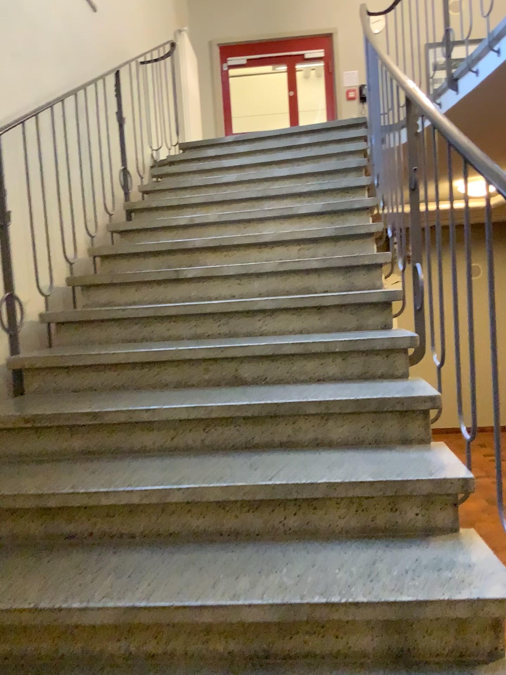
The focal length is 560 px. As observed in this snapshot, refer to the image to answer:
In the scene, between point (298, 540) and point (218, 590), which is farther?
point (298, 540)

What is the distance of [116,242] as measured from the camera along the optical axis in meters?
3.37

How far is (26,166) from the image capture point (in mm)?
2729

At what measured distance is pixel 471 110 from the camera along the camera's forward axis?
146 inches

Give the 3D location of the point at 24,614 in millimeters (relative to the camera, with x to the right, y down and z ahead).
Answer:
(-536, 667, 1317)

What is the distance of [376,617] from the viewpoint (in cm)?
125

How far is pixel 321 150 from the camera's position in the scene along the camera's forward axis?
4.13 metres

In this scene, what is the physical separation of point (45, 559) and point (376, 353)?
51.9 inches

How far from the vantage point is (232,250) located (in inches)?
117

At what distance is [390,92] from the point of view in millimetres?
2520

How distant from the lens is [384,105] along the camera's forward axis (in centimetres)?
259

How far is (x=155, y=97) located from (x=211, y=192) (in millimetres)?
1374

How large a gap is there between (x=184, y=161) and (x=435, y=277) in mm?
3191

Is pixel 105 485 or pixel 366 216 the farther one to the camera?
pixel 366 216

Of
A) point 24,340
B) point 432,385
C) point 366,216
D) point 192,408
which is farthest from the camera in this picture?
point 366,216

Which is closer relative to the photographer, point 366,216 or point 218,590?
point 218,590

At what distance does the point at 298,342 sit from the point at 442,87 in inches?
99.8

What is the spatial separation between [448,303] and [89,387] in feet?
4.55

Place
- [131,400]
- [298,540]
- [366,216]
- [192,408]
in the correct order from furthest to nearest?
[366,216] > [131,400] > [192,408] > [298,540]

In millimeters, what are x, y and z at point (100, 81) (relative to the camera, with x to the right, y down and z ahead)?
(-946, -1547, 3496)

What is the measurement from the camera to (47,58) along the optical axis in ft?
10.2

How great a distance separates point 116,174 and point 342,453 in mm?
2586

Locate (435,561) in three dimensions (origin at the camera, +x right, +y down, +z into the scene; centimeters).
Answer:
(45, 57, 139)
